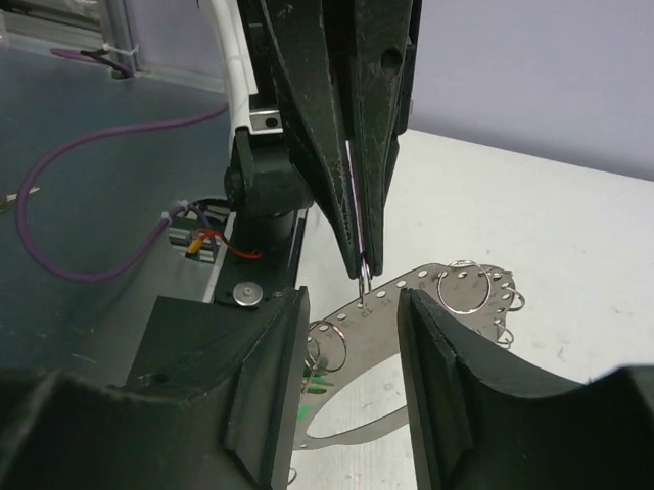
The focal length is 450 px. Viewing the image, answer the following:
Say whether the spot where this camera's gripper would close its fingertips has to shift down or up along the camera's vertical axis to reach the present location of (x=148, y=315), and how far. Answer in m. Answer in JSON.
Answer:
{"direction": "down", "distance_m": 0.052}

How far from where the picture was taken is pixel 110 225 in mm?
509

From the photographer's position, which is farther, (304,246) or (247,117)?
(304,246)

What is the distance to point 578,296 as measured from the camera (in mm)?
551

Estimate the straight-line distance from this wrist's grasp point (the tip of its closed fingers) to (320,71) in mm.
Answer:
81

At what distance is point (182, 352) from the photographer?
1.406 ft

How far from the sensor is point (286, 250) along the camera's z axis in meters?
0.516

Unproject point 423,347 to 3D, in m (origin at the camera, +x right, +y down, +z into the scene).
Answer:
(0.022, 0.024, 0.101)

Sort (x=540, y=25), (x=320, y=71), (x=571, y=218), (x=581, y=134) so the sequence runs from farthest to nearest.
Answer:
(x=581, y=134) > (x=571, y=218) > (x=540, y=25) > (x=320, y=71)

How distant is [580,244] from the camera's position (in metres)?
0.608

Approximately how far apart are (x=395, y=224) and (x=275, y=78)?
42.1cm

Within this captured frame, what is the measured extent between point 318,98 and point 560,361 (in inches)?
18.27

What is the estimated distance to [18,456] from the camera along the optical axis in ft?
0.104

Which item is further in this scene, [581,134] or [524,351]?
[581,134]

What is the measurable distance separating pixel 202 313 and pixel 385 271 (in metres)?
0.212

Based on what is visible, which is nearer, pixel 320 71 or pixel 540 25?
pixel 320 71

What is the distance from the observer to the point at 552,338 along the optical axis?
1.659ft

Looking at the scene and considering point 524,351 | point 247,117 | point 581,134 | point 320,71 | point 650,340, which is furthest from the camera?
point 581,134

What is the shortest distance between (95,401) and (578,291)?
24.67 inches

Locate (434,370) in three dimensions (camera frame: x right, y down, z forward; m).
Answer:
(0.022, 0.025, 0.089)

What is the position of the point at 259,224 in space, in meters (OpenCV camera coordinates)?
(-0.072, -0.023, 0.487)

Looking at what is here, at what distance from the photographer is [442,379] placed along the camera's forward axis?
0.081 metres

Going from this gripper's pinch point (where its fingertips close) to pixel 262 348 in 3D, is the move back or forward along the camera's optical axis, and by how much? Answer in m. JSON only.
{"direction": "back", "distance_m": 0.056}

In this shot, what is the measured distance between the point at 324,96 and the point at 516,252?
1.622 feet

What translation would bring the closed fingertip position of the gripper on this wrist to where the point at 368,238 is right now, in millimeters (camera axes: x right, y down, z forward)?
(7, -21, 22)

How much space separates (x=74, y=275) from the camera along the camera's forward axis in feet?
1.519

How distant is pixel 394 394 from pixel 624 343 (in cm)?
31.1
